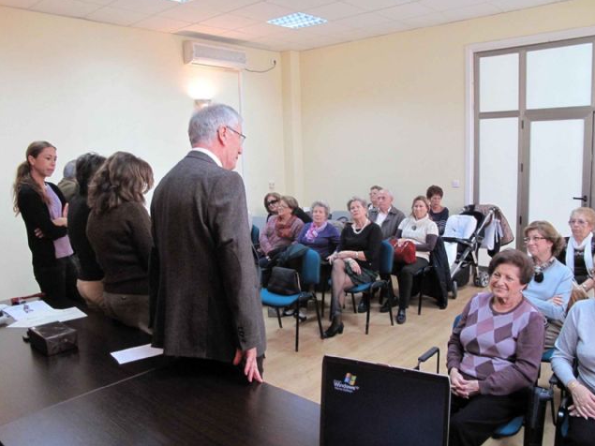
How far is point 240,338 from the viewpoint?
5.33ft

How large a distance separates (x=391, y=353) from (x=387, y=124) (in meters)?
3.98

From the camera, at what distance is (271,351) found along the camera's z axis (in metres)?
4.16

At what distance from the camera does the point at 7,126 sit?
507cm

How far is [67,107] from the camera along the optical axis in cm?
554

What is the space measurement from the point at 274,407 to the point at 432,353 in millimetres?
1169

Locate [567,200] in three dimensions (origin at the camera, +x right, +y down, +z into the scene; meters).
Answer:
(3.10, -0.26, 5.83)

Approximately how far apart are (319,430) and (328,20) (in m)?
5.56

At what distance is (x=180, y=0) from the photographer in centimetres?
504

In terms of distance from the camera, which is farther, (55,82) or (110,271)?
(55,82)

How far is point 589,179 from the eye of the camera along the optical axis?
5.65 metres

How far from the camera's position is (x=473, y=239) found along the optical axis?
568 centimetres

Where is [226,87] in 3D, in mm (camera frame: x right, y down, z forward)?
(-1003, -1907, 7161)

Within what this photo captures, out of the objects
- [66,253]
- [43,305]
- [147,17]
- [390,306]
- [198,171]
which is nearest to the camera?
[198,171]

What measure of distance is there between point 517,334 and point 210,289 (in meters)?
1.45

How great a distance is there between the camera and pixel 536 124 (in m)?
5.96

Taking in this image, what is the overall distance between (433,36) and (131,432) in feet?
20.7

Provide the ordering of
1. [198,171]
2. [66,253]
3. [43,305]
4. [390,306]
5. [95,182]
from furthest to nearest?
1. [390,306]
2. [66,253]
3. [43,305]
4. [95,182]
5. [198,171]

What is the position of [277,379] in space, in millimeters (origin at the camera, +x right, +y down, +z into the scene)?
(-140, 1113, 3629)

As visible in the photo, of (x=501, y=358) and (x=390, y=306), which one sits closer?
(x=501, y=358)

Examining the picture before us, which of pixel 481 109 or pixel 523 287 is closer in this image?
pixel 523 287

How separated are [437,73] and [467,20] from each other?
0.71 metres

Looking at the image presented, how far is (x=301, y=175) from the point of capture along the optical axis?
27.0ft
